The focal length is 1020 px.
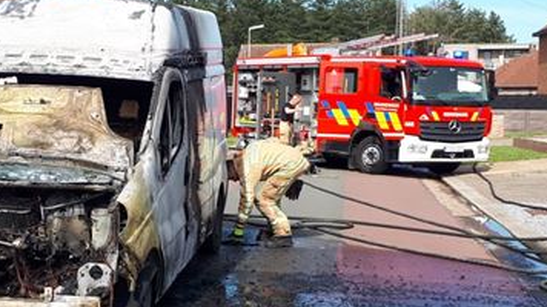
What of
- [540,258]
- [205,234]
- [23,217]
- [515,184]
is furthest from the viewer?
[515,184]

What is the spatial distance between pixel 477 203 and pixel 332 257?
20.9ft

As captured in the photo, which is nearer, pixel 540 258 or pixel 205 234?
pixel 205 234

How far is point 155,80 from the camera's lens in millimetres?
7767

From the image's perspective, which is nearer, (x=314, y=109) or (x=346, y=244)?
(x=346, y=244)

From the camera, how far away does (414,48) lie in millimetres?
33582

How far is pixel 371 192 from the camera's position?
1877 cm

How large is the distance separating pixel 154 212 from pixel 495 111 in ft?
124

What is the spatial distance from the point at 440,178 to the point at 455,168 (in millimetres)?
1422

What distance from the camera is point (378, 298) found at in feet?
29.6

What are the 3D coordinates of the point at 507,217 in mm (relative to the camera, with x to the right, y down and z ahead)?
(3358, 936, 15237)

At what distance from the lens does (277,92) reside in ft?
83.0

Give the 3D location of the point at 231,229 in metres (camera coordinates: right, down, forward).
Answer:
(-0.55, 1.00, 13.37)

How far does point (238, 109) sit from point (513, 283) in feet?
55.6

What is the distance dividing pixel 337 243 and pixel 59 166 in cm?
619

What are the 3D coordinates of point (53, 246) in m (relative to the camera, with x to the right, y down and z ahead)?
(-1.46, 0.61, 6.62)

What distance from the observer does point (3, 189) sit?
686 centimetres

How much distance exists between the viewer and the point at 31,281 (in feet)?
21.4

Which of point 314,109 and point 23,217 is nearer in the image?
point 23,217

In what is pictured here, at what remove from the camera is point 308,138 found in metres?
24.2

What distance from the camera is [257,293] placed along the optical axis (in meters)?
9.03

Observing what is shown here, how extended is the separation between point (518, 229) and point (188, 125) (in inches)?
268

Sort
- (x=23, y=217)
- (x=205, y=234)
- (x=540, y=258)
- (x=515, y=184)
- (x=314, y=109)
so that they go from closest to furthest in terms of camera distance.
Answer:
(x=23, y=217) < (x=205, y=234) < (x=540, y=258) < (x=515, y=184) < (x=314, y=109)
